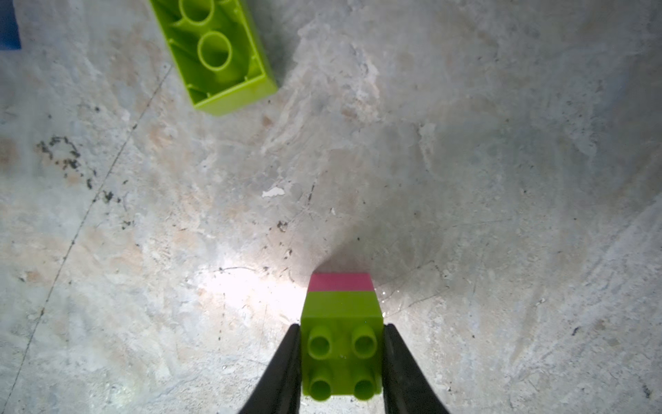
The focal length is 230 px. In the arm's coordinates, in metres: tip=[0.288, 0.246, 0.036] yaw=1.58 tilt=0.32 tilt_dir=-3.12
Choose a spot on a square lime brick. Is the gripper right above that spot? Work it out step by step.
Square lime brick: pixel (341, 316)
Spot straight below the gripper: (338, 337)
Gap right in the image ~ 0.001 m
Gap up in the image ~ 0.014 m
Image right, in the arm's axes = (cos(yaw), sin(yaw)) = (cos(1.58), sin(1.58)) = (-0.009, 1.000)
Image up, in the arm's axes = (-sin(yaw), cos(yaw)) = (-1.000, -0.009)
Move = gap right * image right + gap up * image up = 0.001 * (-0.009, 1.000) + 0.014 * (-1.000, -0.009) = (-0.014, 0.001) m
New position = tip + move = (0.288, 0.246) + (-0.014, 0.001) = (0.274, 0.247) m
Distance to move = sqrt((-0.014)**2 + 0.001**2) = 0.014 m
Lined up (within 0.02 m)? 0.014 < 0.02, so yes
